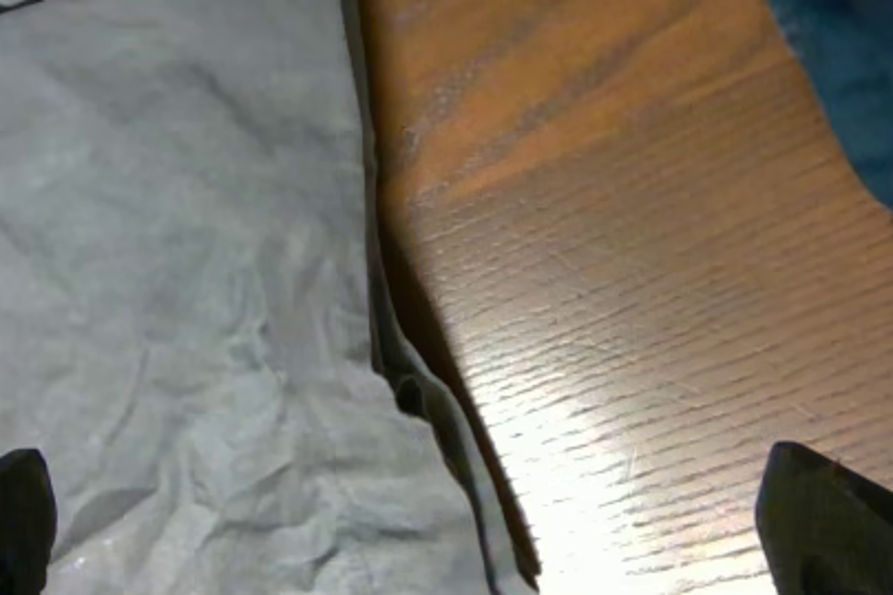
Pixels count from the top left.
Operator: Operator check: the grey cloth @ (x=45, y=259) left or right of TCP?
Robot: left
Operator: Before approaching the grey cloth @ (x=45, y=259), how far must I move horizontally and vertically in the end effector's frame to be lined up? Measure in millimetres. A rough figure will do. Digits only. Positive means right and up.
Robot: (-139, -50)
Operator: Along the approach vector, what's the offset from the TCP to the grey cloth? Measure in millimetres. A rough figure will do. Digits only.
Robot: 176
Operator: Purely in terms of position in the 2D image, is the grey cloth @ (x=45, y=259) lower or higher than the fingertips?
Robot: higher
